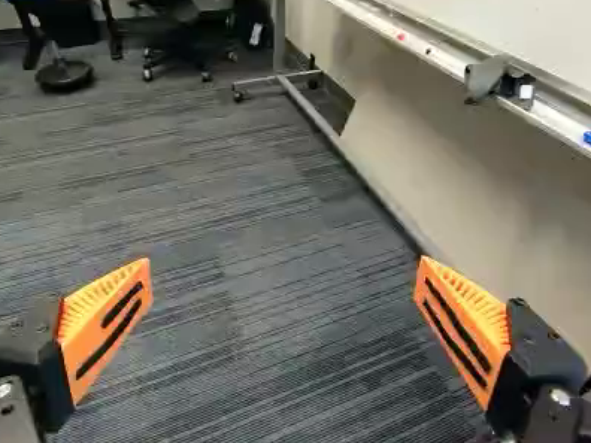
Question: Pick the nearer of point 127,51 and the streaky grey carpet at 127,187.
Answer: the streaky grey carpet at 127,187

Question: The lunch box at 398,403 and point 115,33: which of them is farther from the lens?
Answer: I'd need a view that shows the lunch box, and this one doesn't.

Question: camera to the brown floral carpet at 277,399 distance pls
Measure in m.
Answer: No brown floral carpet in view, so I can't say.

Question: Length of the straight line joining point 463,266 and point 235,44? Measure in m.
Answer: 2.37 m

